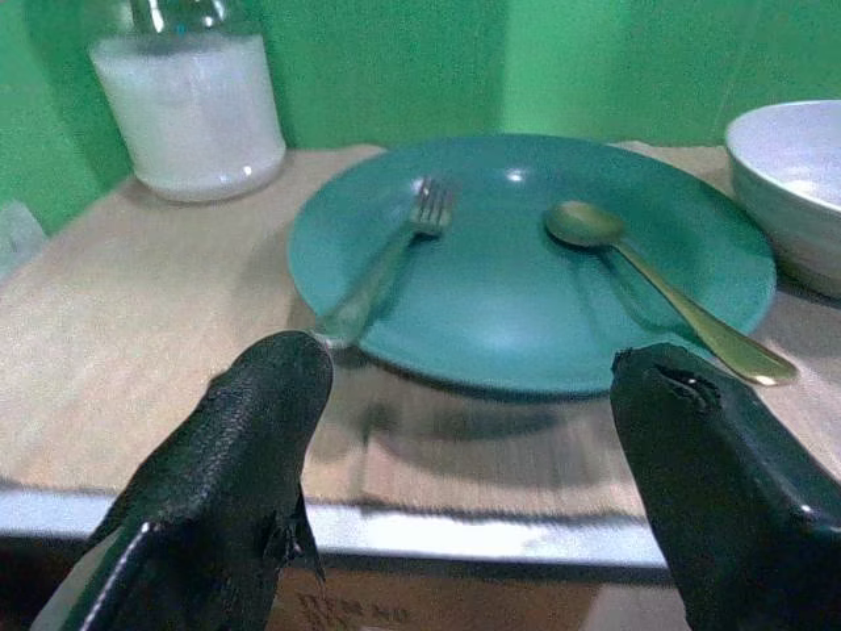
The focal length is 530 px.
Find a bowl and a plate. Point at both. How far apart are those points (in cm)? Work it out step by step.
Bowl: pixel (783, 147), depth ≈ 30.9 cm
Plate: pixel (494, 308), depth ≈ 27.4 cm
Offset in the image plane ≈ 19.8 cm
Depth offset = 30.9 − 27.4 = 3.5 cm
Straight-line distance = √(offset in the image plane² + depth offset²) = √(19.8² + 3.5²) = 20.1 cm
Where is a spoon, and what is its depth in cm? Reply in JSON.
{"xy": [580, 224], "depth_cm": 30.0}
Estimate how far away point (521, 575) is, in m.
0.183
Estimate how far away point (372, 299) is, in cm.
25.8
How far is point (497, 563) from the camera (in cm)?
18.5
